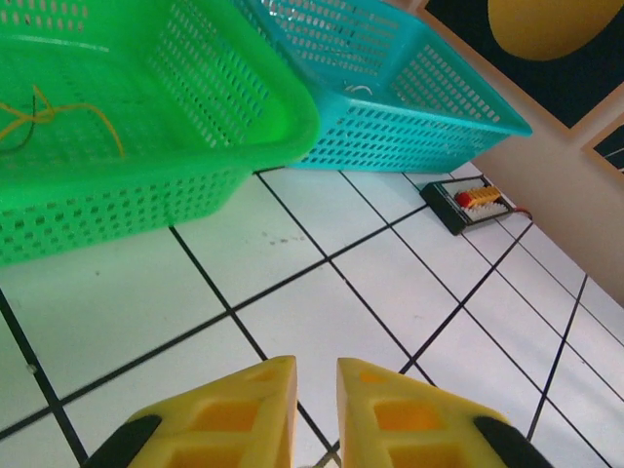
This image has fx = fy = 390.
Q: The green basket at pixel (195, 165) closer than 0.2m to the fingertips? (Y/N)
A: Y
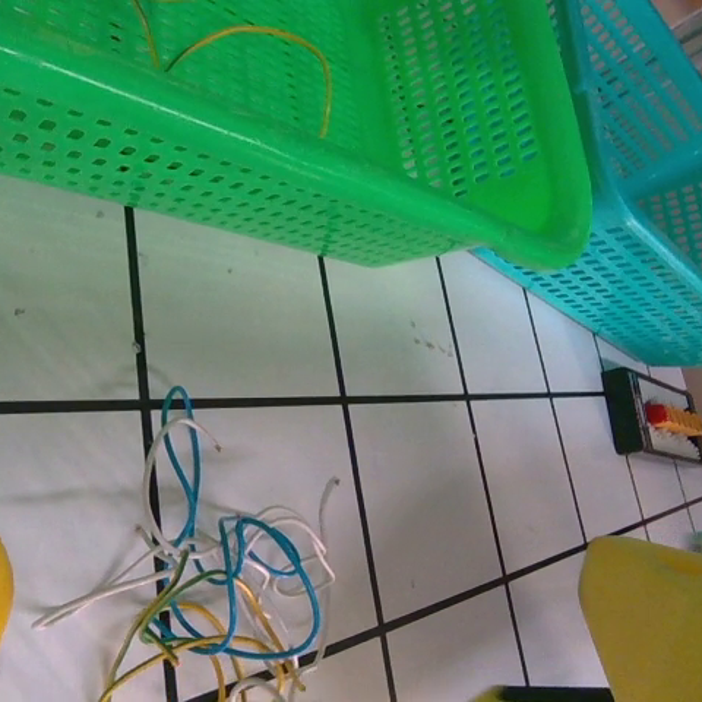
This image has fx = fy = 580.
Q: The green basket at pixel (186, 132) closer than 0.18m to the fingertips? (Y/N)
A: Y
